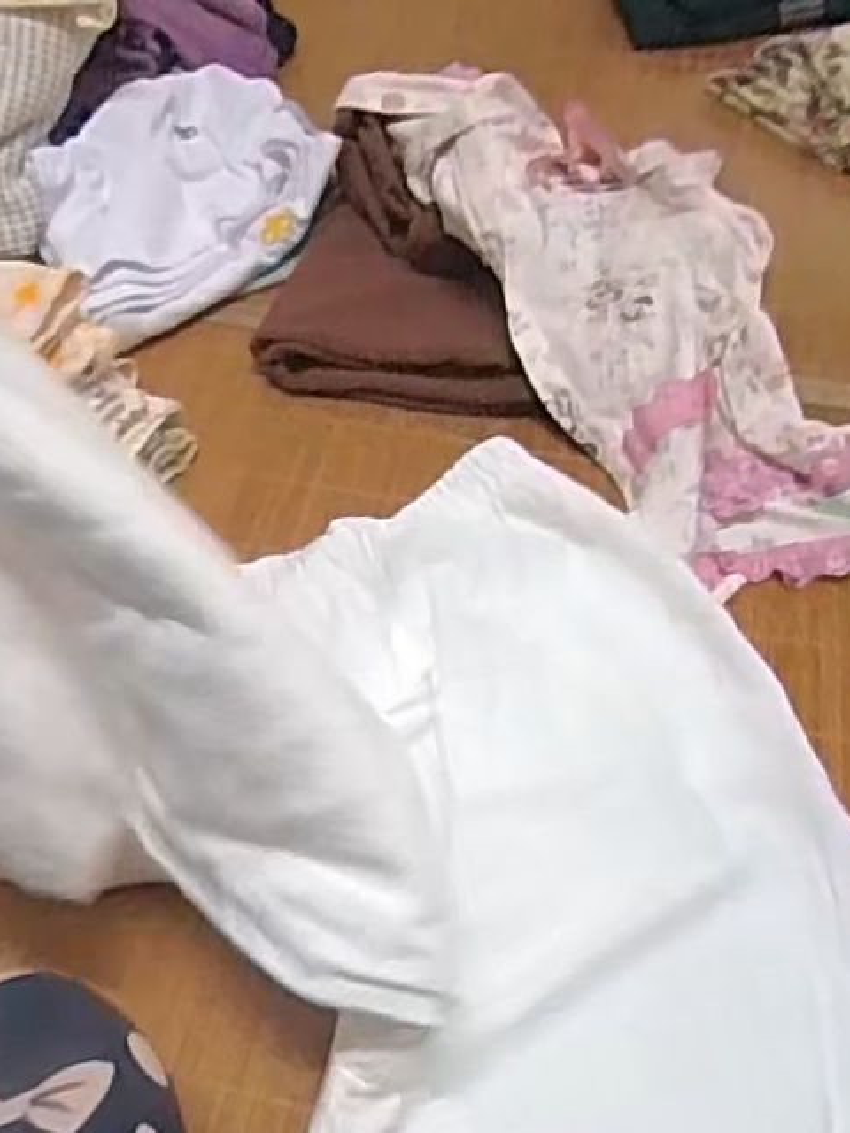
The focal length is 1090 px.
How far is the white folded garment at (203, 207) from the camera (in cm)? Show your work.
Edge pixels: (84, 312), (332, 133)
True size ≈ 23.0 cm
Apparent size = √((332 − 84)² + (312 − 133)²) = 306 px
Distance from the camera = focal length × true size ÷ apparent size = 1090 × 23.0 ÷ 306 = 81.9 cm
